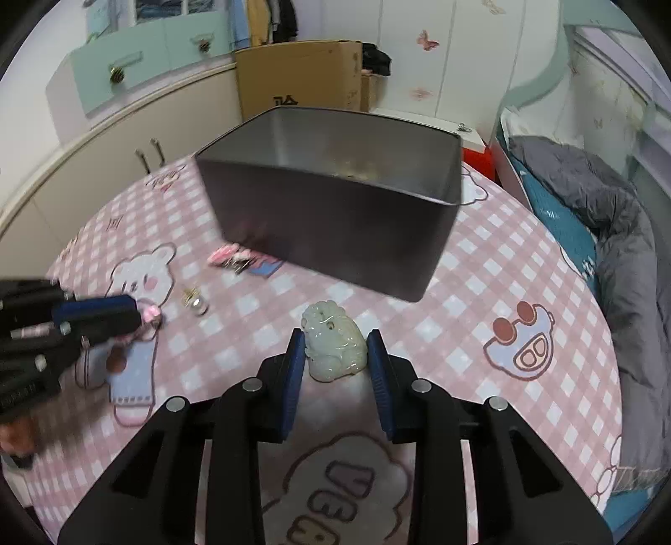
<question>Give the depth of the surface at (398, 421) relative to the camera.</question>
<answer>The camera is 66 mm from the surface at (398, 421).</answer>
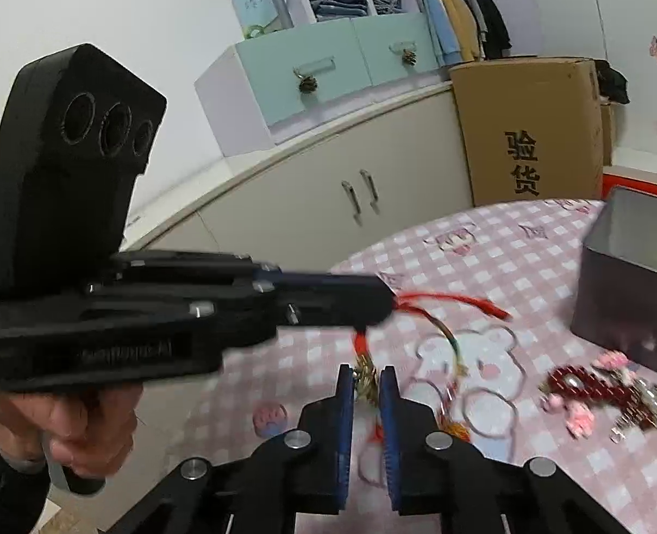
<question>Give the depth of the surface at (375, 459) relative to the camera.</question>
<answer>The camera is 159 mm from the surface at (375, 459).</answer>
